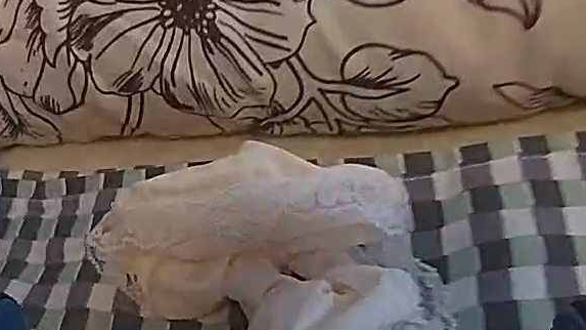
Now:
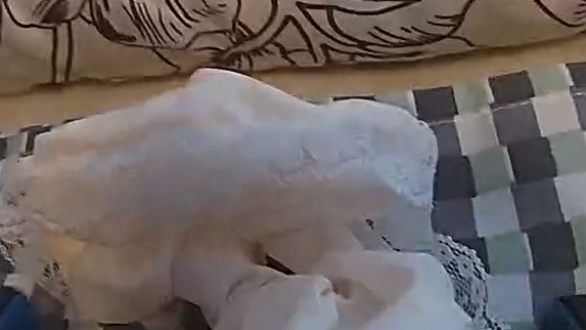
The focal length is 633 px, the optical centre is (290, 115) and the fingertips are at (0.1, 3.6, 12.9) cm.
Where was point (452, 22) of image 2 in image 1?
[434, 105]
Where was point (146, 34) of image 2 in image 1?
[202, 105]
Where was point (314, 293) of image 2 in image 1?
[318, 292]
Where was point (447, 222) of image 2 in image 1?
[420, 246]
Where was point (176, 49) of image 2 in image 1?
[225, 118]
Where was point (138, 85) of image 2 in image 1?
[189, 141]
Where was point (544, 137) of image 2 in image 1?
[496, 185]
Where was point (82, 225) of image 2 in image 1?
[162, 248]
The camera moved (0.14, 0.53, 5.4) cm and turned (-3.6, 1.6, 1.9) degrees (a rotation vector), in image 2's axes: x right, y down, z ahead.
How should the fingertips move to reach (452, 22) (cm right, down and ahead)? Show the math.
Match in image 1: (434, 105)
Lens distortion: too large to triangulate
Depth by eye ≈ 14.9 cm
Right of the camera = (x - centre x) · depth / focal length = (452 - 290) · 14.9 / 633 = 3.8 cm
Down from the camera = (y - centre y) · depth / focal length = (22 - 115) · 14.9 / 633 = -2.2 cm
From the fingertips = (right, down, depth) - fingertips = (3.8, -2.2, 14.9) - (0.1, 3.6, 12.9) = (3.7, -5.8, 2.0) cm
Would the fingertips close on that exact spot? no
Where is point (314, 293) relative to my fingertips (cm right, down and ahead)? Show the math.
Match in image 1: (318, 292)
Lens distortion: small
Without the rotation = (318, 292) rotated by (3.6, -1.6, -1.9) degrees = (305, 249)
Shift in y = 249 - 293 = -44 px
Pixels from centre = 249 - 115 = 134 px
Depth = (focal length · move down - pixels from centre · move ahead) / shift = (633 · 0.53 - 134 · 5.4) / (-44) = (335.49 - 723.6) / (-44) = -388.11 / (-44) = 8.8 cm
Right of the camera = (x - centre x) · depth / focal length = (314 - 290) · 8.8 / 633 = 0.3 cm
Down from the camera = (y - centre y) · depth / focal length = (293 - 115) · 8.8 / 633 = 2.5 cm
From the fingertips = (right, down, depth) - fingertips = (0.3, 2.5, 8.8) - (0.1, 3.6, 12.9) = (0.2, -1.1, -4.1) cm
Would the fingertips close on that exact spot? no
